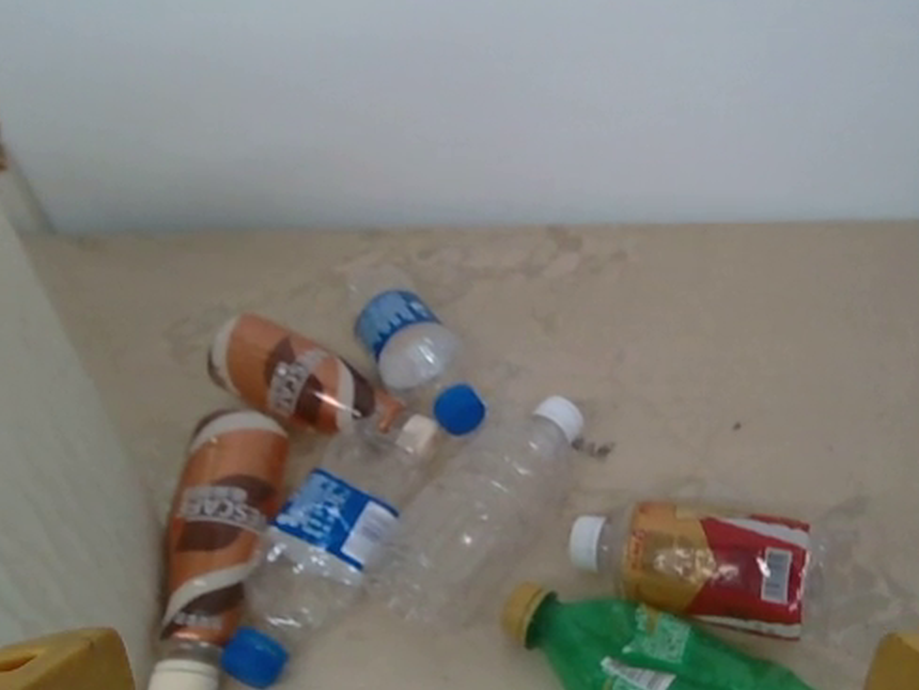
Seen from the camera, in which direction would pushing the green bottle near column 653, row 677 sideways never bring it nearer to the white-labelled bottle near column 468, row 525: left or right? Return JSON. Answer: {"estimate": "right"}
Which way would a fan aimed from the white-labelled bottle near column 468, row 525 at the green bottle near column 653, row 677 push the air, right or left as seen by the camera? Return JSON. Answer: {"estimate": "right"}
